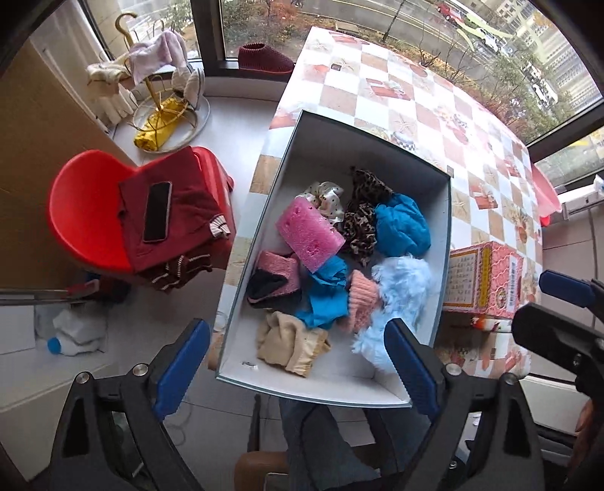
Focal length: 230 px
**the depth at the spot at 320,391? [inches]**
About 8.1 inches from the camera.

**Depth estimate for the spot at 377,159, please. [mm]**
About 261 millimeters from the camera.

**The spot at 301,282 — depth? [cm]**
That's 26.8 centimeters.

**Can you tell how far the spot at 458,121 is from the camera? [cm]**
Roughly 38.0 centimeters.

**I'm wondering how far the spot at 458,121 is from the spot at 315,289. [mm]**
Looks like 525 millimeters.

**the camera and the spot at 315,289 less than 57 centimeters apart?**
Yes.

